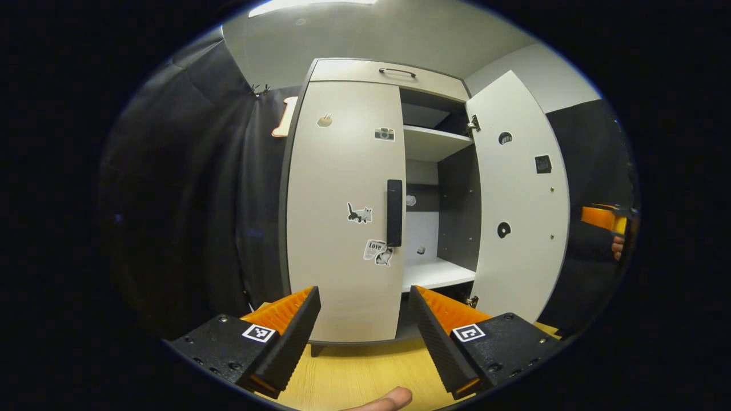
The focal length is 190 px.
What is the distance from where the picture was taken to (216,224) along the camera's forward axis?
1.796 ft

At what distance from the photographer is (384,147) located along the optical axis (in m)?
0.372

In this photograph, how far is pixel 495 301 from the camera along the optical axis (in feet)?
1.000

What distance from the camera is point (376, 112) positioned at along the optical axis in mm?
375

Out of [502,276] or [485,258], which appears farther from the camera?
[485,258]

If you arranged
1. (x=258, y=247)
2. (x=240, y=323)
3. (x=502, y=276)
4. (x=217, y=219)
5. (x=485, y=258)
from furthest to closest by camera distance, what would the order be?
1. (x=258, y=247)
2. (x=217, y=219)
3. (x=485, y=258)
4. (x=502, y=276)
5. (x=240, y=323)

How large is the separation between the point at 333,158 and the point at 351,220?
5.84 inches

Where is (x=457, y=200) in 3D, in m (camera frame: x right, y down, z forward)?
(0.308, -0.028, 0.556)

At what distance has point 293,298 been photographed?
116mm

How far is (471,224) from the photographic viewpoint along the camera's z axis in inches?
18.62

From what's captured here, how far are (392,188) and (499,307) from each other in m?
0.420

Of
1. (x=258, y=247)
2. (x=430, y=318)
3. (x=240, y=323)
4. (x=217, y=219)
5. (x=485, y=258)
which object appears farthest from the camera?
(x=258, y=247)

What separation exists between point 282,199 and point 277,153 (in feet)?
1.709

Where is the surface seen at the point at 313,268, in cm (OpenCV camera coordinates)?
(-10.6, 14.0, 34.7)

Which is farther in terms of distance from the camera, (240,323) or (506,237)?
(506,237)

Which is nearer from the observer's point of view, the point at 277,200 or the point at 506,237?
the point at 506,237

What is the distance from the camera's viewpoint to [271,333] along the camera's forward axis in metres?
0.060

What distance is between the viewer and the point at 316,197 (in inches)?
13.75

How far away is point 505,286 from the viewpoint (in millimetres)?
289

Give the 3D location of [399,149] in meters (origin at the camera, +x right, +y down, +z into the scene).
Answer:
(0.075, -0.145, 0.376)

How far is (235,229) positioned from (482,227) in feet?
3.089

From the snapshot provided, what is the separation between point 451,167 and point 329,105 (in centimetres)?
45.9

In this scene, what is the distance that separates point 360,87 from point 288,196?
1.179 feet
